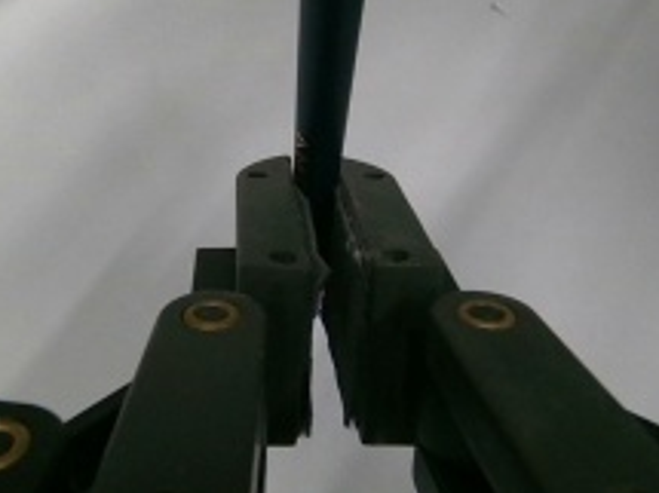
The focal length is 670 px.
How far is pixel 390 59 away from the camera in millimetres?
168

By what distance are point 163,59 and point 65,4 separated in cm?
2.8

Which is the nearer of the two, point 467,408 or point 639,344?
point 467,408

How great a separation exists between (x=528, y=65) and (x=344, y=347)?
4.69 inches

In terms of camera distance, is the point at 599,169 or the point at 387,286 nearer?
the point at 387,286

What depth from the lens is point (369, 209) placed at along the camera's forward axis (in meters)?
0.094

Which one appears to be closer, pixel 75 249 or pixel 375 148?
pixel 75 249

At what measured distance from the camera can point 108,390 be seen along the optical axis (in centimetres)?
13.0

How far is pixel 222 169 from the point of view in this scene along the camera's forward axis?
149 millimetres

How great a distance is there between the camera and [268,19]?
16.4cm

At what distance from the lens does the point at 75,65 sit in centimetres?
14.8

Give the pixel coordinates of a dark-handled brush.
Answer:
(332, 19)

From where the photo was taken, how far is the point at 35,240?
0.135 metres

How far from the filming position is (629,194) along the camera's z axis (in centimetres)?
17.3

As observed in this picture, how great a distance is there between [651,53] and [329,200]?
0.435 ft

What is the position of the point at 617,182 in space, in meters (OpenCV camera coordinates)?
(0.072, -0.016, 0.173)

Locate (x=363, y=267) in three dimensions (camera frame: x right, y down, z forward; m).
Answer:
(0.004, 0.003, 0.082)

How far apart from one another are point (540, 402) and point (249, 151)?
0.343ft
